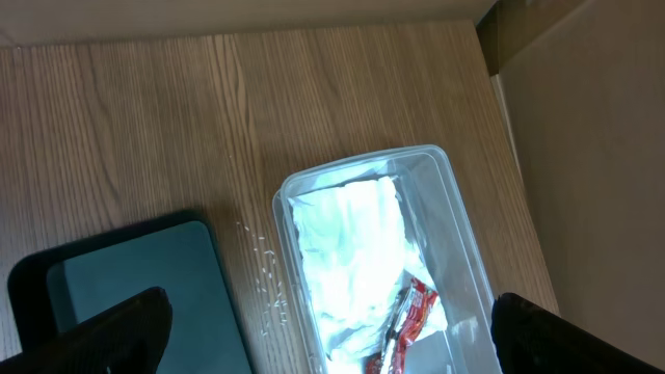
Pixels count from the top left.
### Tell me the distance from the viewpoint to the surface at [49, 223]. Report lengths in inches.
14.0 in

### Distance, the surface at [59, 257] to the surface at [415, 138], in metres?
0.446 m

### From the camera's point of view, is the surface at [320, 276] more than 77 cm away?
No

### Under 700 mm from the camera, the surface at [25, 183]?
Yes

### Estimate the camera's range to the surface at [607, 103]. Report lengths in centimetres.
40.1 cm

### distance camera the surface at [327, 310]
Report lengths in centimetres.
38.9 cm

